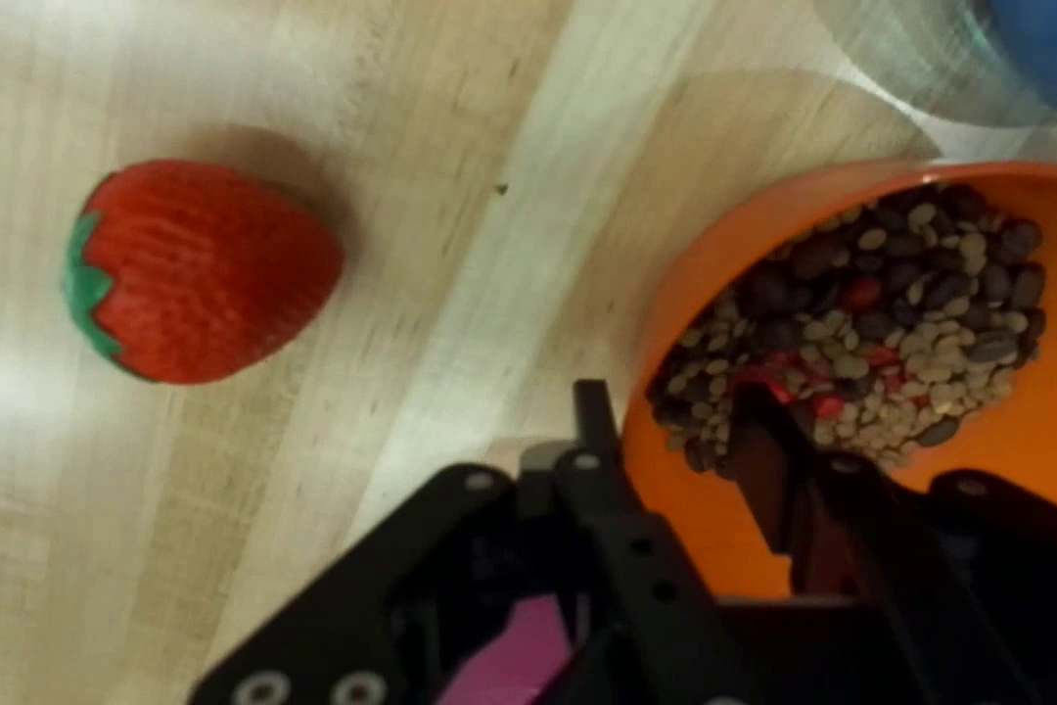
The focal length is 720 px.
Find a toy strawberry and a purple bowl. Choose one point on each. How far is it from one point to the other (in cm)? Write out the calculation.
Toy strawberry: at (205, 274), depth ≈ 13.1 cm
Purple bowl: at (513, 655), depth ≈ 18.5 cm
Offset across the image ≈ 10.7 cm
Depth offset = 18.5 - 13.1 = 5.4 cm
Distance = √(offset across the image² + depth offset²) = √(10.7² + 5.4²) = 12.0 cm
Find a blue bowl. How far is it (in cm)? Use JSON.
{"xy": [1046, 69], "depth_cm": 13.1}
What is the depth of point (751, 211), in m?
0.160
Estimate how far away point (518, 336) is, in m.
0.184
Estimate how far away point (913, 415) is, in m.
0.191
